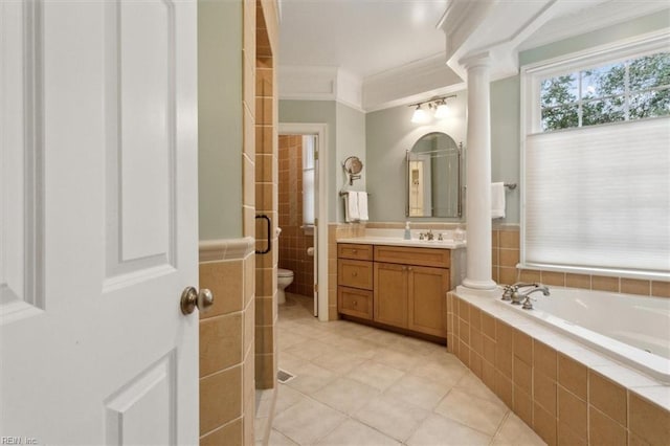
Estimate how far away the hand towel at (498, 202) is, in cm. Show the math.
Edge pixels: (498, 182), (498, 218)
Real span ~ 31.4 cm
Apparent span = 218 - 182 = 36 px
Focal length ~ 300 px
Depth = focal length * real span / apparent span = 300 * 31.4 / 36 = 261.7 cm
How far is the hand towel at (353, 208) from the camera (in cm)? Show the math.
Edge pixels: (351, 190), (353, 221)
Real span ~ 33.8 cm
Apparent span = sqrt((353 - 351)**2 + (221 - 190)**2) = 31 px
Depth = focal length * real span / apparent span = 300 * 33.8 / 31 = 327.1 cm
